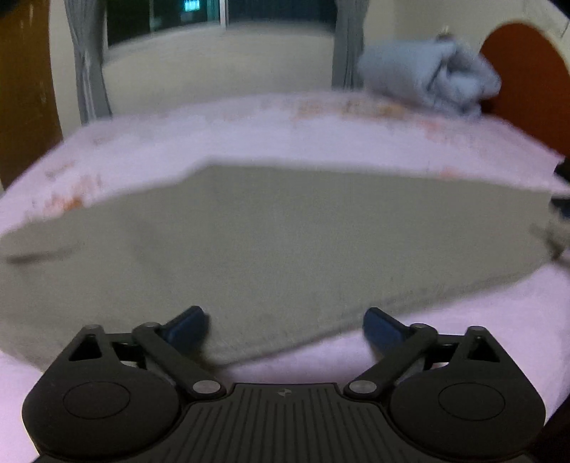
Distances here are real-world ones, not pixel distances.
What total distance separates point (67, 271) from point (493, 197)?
54.1cm

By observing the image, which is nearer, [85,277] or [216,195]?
[85,277]

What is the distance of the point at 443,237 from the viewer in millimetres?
228

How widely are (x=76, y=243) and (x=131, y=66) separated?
1.72 metres

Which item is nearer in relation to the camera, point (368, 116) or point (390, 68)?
point (368, 116)

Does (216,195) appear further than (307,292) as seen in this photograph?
Yes

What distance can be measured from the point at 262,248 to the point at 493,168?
20.93 inches

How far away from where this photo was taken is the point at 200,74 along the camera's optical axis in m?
1.40

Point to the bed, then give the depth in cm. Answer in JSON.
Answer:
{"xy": [320, 142], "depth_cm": 45.7}

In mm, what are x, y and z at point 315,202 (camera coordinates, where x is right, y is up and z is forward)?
(31, 47, 272)

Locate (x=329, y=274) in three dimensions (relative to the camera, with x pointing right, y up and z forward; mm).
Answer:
(32, -20, 193)

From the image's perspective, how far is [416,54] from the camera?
72.9 cm

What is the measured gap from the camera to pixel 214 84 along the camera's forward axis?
1458 mm

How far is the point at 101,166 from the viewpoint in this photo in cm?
45.0

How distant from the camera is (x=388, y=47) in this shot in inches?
35.43

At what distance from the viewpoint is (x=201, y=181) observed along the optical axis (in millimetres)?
309

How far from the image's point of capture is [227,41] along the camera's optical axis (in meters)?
1.31

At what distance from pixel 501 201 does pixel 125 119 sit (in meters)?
1.30

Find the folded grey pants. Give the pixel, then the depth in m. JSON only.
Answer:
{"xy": [270, 242], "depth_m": 0.224}
